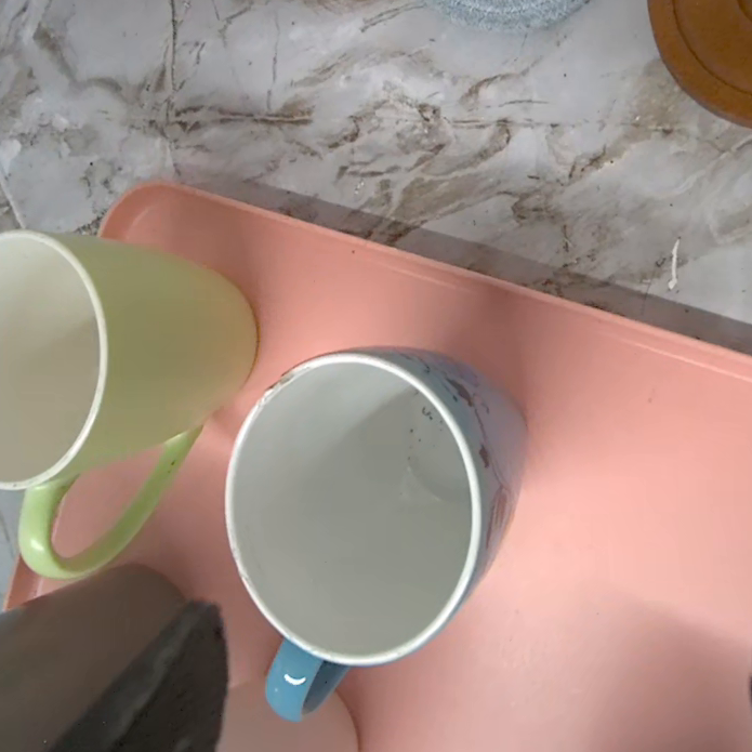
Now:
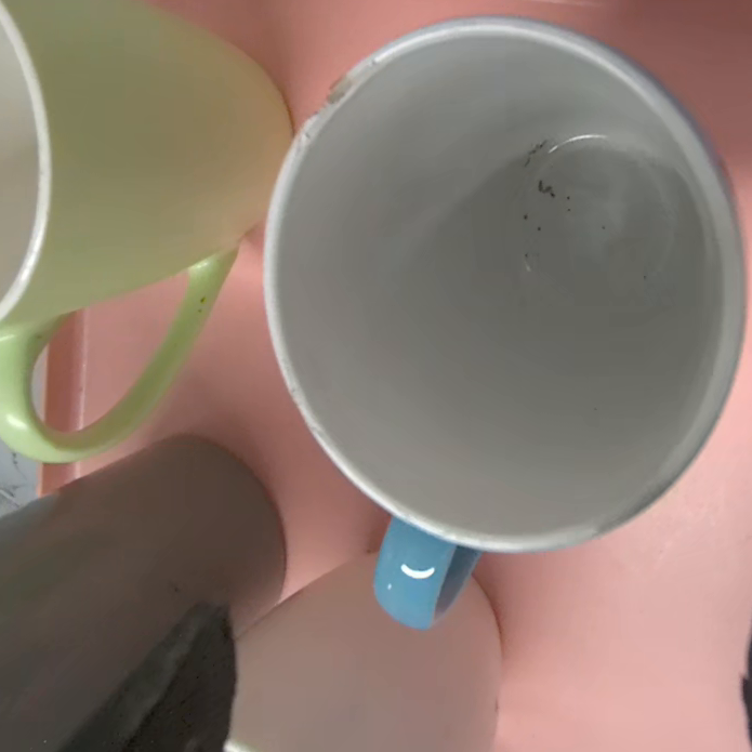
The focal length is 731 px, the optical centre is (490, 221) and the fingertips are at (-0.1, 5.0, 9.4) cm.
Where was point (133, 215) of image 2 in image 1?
[144, 412]
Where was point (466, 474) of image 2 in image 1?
[333, 613]
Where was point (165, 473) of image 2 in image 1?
[120, 593]
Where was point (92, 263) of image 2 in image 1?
[113, 444]
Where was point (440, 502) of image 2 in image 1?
[314, 630]
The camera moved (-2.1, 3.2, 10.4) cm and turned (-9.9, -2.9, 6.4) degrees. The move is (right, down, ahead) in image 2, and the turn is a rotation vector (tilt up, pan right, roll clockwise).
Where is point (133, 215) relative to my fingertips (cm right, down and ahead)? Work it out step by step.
In image 1: (144, 412)
Lens distortion: small, but non-square pixels can throw off triangulation
Depth ≈ 17.3 cm
Right of the camera = (x - centre x) · depth / focal length = (133 - 490) · 17.3 / 731 = -8.4 cm
Down from the camera = (y - centre y) · depth / focal length = (215 - 221) · 17.3 / 731 = -0.1 cm
Offset = (right, down, depth) - fingertips = (-8.4, -0.1, 17.3) - (-0.1, 5.0, 9.4) = (-8.3, -5.1, 7.9) cm
Between the fingers? no
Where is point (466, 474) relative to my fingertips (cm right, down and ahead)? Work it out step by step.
In image 1: (333, 613)
Lens distortion: small, but non-square pixels can throw off triangulation
Depth ≈ 13.3 cm
Right of the camera ≈ -0.4 cm
Down from the camera ≈ 4.3 cm
Offset = (right, down, depth) - fingertips = (-0.4, 4.3, 13.3) - (-0.1, 5.0, 9.4) = (-0.3, -0.7, 3.9) cm
Between the fingers? no
